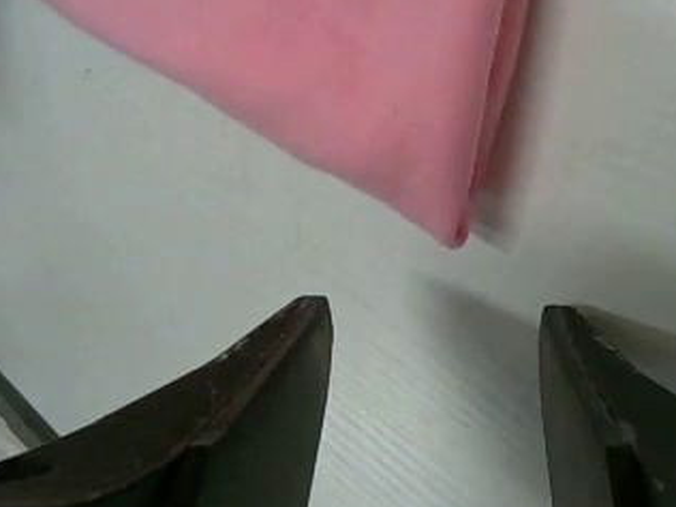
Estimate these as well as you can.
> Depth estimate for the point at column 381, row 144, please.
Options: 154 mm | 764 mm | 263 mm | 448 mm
154 mm
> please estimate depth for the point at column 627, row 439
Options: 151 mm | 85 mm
85 mm
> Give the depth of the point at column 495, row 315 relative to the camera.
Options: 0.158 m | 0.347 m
0.158 m
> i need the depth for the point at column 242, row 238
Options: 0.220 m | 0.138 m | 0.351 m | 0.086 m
0.220 m
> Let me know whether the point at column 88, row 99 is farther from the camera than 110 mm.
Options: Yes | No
Yes
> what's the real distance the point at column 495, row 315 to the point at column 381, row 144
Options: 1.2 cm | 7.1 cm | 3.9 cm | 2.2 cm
3.9 cm
